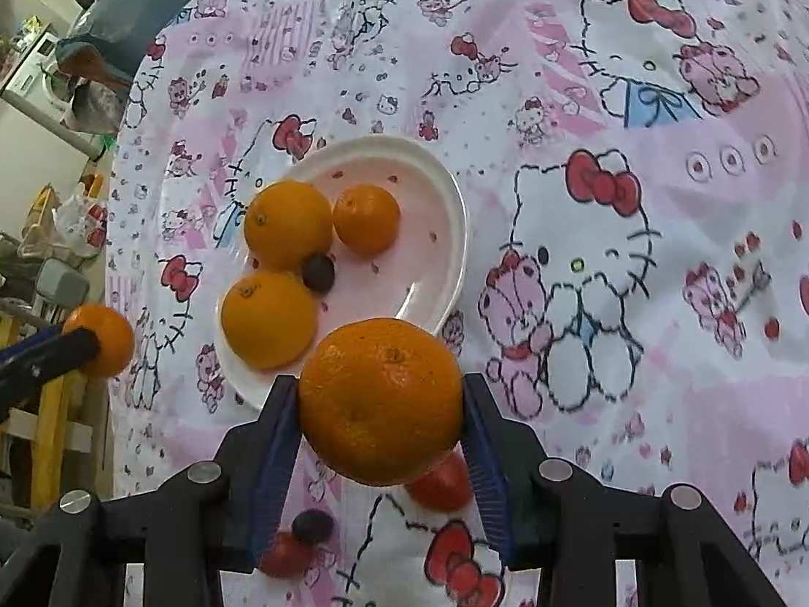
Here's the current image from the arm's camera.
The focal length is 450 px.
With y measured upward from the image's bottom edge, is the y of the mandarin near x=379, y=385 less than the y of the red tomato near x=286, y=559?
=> no
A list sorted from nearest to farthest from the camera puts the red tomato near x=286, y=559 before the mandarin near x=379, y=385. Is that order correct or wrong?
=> wrong
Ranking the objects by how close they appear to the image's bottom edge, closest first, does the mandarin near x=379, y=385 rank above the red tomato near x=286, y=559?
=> no
